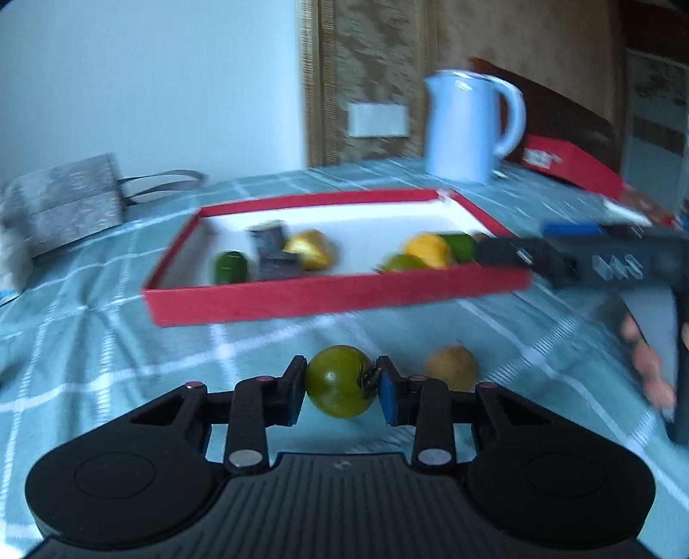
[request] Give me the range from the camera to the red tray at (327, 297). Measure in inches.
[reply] It's roughly 8.8 in from the lens.
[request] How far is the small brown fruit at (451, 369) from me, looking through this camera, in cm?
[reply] That's 15.9 cm.
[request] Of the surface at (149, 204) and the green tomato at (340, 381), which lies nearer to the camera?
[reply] I'd say the green tomato at (340, 381).
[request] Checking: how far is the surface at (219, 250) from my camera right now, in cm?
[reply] I'd say 32.4 cm.
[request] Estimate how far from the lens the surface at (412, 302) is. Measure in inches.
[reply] I'd say 9.4 in.
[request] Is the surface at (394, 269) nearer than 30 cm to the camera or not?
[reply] yes
